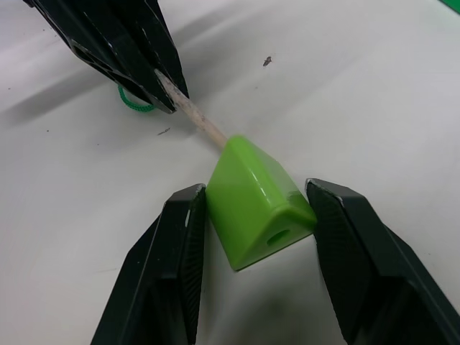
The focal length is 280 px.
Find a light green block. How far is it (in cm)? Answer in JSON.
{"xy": [254, 204], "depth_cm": 7.6}
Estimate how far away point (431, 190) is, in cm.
9.9
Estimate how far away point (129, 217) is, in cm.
10.4
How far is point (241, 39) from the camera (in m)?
0.152
